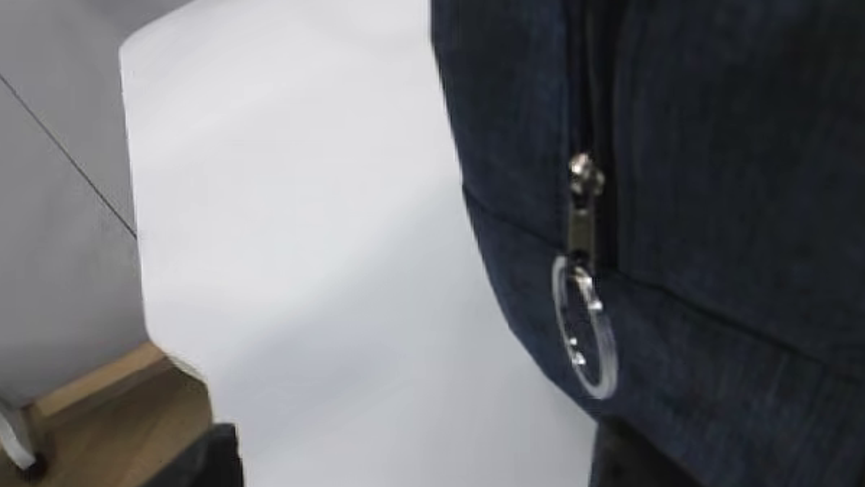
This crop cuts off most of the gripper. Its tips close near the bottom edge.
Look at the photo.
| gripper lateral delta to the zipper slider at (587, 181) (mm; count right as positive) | 31 |
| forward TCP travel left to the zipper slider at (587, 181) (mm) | 23 |
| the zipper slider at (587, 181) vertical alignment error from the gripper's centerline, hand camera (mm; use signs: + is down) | -44 |
